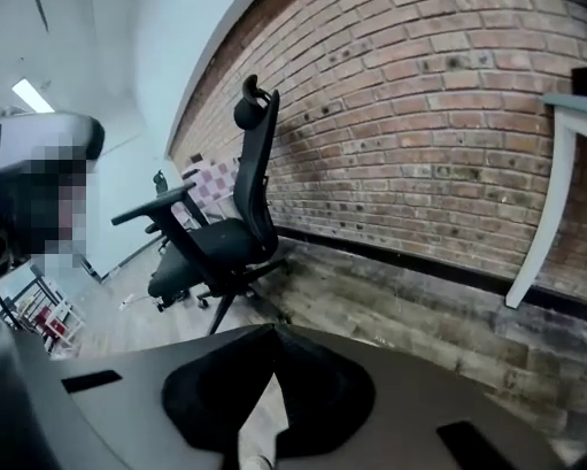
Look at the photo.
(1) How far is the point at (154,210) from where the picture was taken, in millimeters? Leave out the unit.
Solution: 384
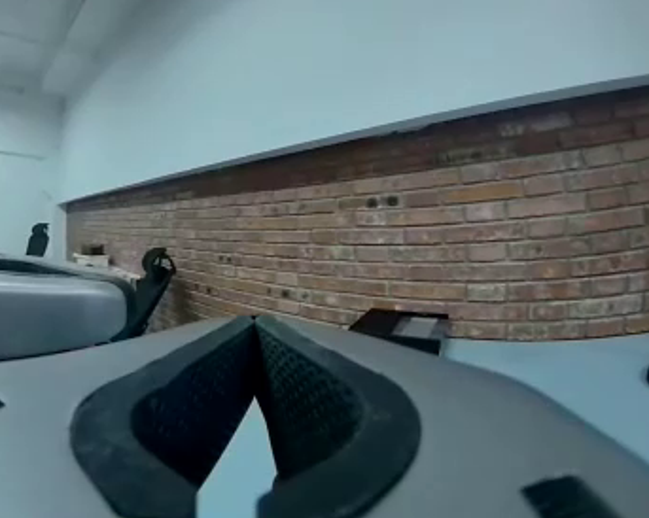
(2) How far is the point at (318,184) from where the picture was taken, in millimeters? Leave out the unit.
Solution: 1072
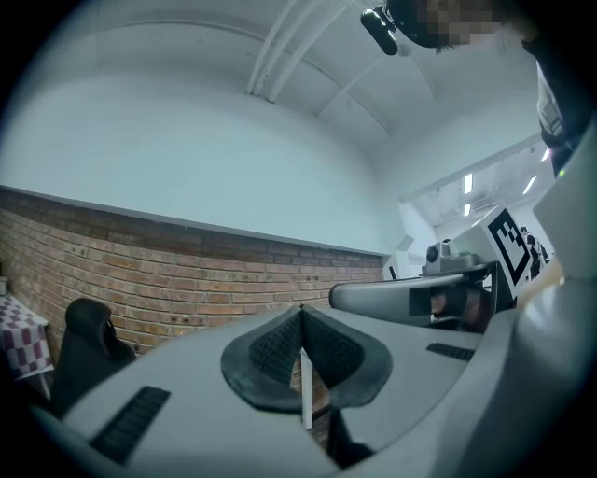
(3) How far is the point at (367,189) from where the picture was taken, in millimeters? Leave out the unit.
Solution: 1535
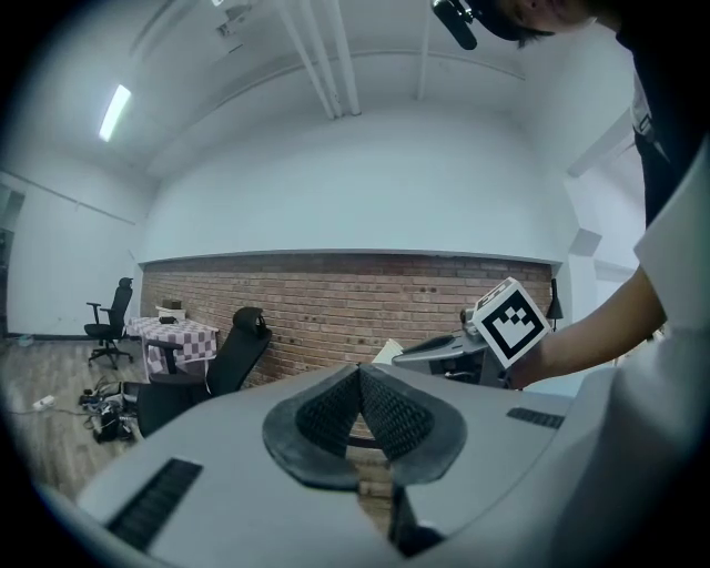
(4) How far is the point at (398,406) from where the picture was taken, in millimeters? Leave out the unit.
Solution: 65
